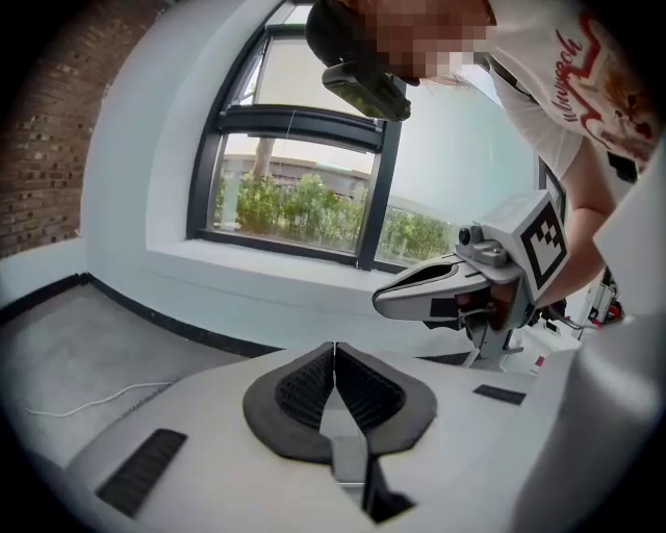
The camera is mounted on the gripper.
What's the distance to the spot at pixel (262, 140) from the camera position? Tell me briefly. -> 25.2 in.
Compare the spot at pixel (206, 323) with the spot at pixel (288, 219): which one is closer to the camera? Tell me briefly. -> Closer: the spot at pixel (206, 323)
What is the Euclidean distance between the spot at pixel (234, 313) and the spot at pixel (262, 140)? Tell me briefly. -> Just about 33.6 in.
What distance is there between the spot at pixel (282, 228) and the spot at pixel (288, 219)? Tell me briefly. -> Roughly 2.4 in.
